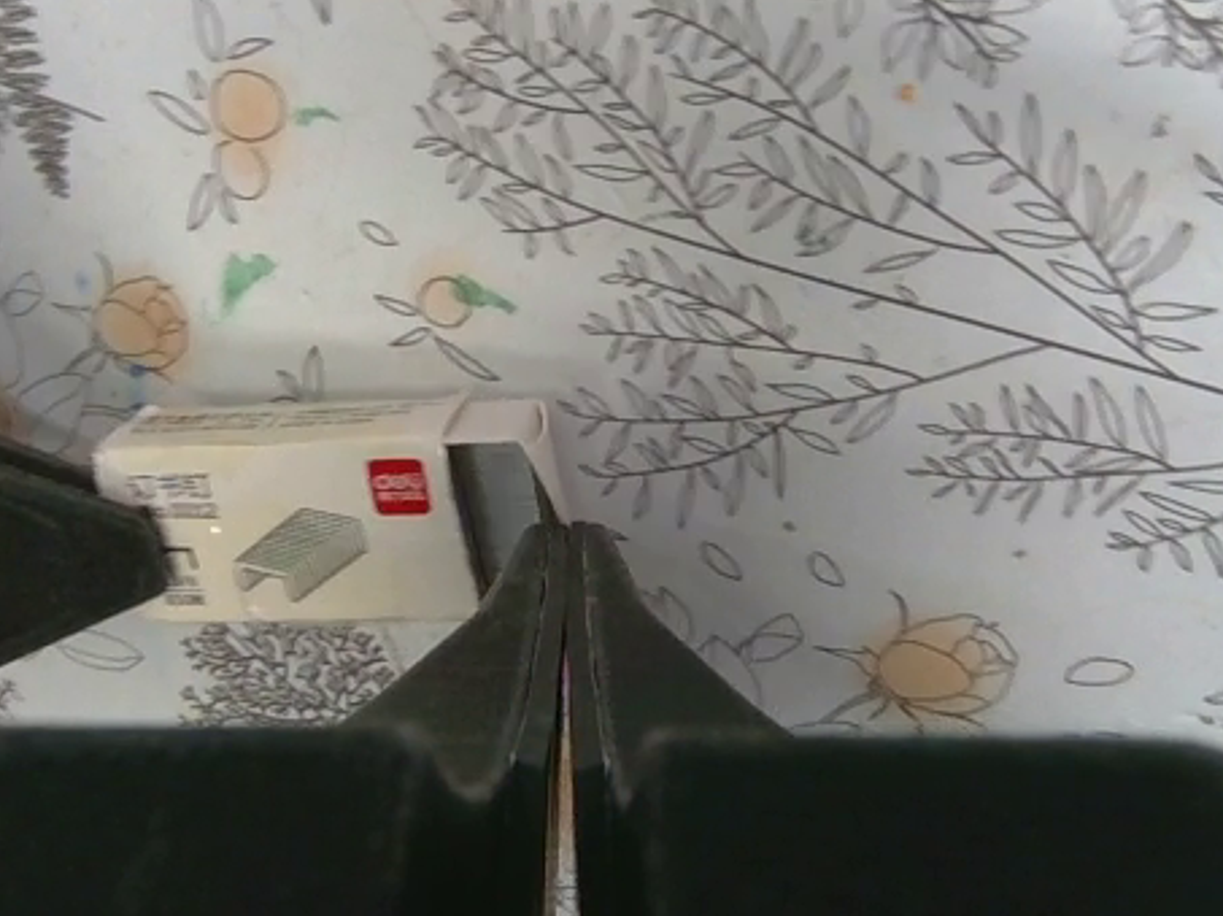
gripper aperture needed for the cardboard box?
1.3 inches
How far away from the viewer does the cardboard box sit?
6.0 inches
Give an estimate of the overall length of the cardboard box.
2.4 inches
